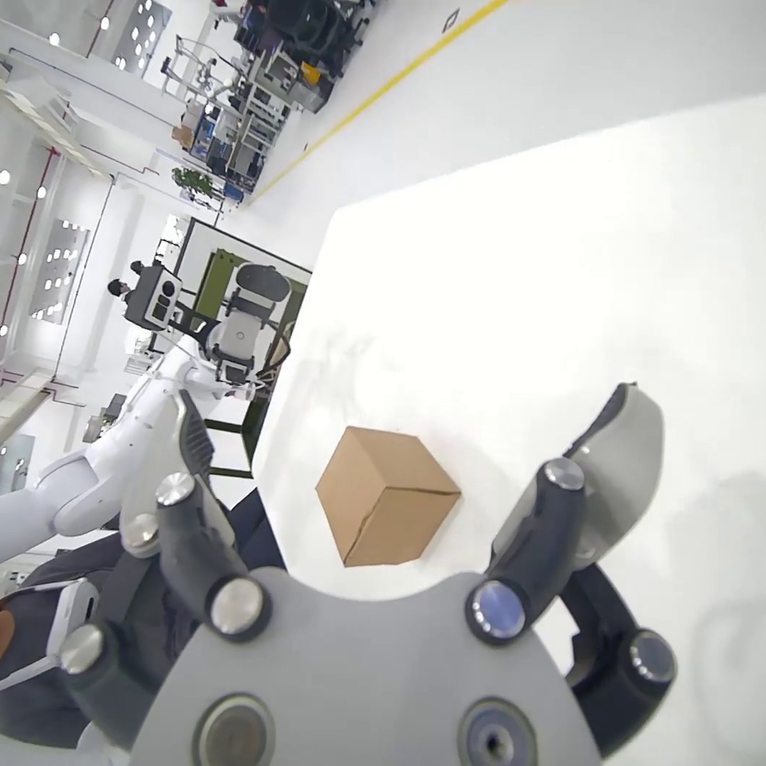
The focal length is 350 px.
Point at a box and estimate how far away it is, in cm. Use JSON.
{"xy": [384, 493], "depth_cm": 25.9}
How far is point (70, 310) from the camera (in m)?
5.383
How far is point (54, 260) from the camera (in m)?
5.391
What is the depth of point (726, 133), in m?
0.193
